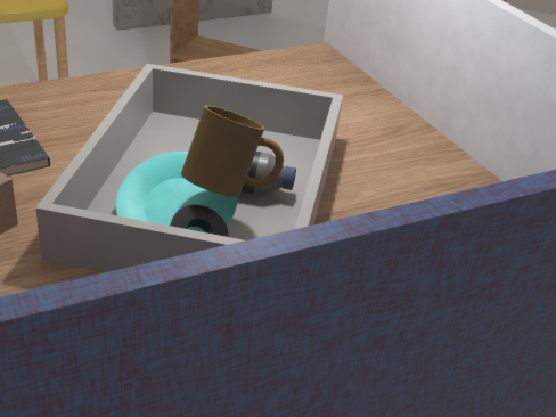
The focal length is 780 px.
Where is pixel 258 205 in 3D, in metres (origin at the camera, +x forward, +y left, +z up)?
(1.033, 0.027, 0.004)

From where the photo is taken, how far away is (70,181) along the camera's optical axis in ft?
3.001

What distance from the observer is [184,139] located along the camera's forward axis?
1.155 m

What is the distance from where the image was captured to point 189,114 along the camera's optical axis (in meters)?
1.207

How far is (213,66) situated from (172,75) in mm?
209

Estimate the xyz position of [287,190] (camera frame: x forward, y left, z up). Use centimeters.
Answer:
(106.8, -1.3, 2.4)

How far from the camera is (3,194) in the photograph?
913 mm

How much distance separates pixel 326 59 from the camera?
1.438m

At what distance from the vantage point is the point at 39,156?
1059 millimetres

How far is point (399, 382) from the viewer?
0.623 m

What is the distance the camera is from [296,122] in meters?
1.182

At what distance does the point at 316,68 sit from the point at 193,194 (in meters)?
0.501

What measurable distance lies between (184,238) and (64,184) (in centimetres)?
17.1

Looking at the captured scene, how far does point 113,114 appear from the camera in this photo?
105.0cm

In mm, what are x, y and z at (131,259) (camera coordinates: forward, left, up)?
(876, 166, -57)
